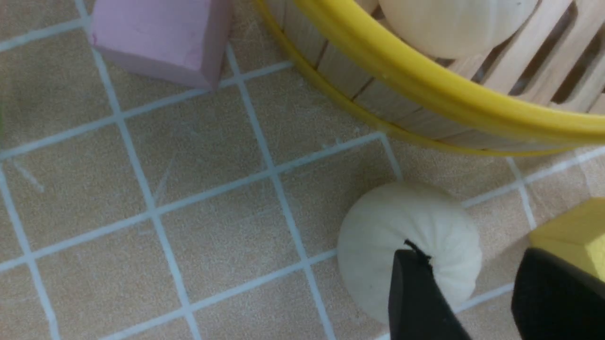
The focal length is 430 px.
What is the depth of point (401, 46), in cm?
11.0
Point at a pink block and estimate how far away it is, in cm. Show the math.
Pixel: (156, 38)
Opposite edges: (90, 24), (225, 46)
Apparent size = sqrt((225 - 90)^2 + (46 - 24)^2) = 137 px
True size: about 4.5 cm
Distance = focal length * true size / apparent size = 430 * 4.5 / 137 = 14.1 cm
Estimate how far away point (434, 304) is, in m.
0.089
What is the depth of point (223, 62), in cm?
16.7
